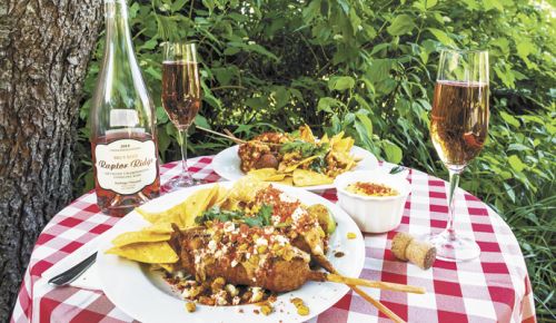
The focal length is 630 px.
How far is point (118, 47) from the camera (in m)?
0.898
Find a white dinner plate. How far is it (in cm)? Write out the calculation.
Location: (235, 173)
Edge pixels: (212, 165), (377, 164)
Size in pixels = sqrt((377 - 212)^2 + (165 - 164)^2) = 165 px
Actual size ≈ 25.2 cm
Distance from the camera = focal length * actual size / size in pixels = 630 * 25.2 / 165 = 96.2 cm
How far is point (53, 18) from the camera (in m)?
0.982
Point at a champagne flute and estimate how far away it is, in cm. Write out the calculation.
Location: (459, 135)
Edge pixels: (453, 260), (464, 50)
Size in pixels = sqrt((464 - 453)^2 + (260 - 50)^2) = 210 px
Actual size ≈ 24.0 cm
Distance from the camera = focal length * actual size / size in pixels = 630 * 24.0 / 210 = 72.0 cm
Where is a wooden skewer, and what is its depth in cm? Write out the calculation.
Location: (365, 283)
Edge pixels: (309, 275), (425, 291)
Size in pixels = sqrt((425 - 309)^2 + (291 - 275)^2) = 117 px
Actual size ≈ 11.5 cm
Distance from the camera = focal length * actual size / size in pixels = 630 * 11.5 / 117 = 61.9 cm
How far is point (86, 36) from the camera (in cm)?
104.3
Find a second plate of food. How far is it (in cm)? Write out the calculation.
Location: (294, 158)
Edge pixels: (212, 160), (375, 157)
Size in pixels = sqrt((375 - 212)^2 + (160 - 157)^2) = 163 px
Actual size ≈ 24.6 cm
Distance from the camera = focal length * actual size / size in pixels = 630 * 24.6 / 163 = 95.1 cm
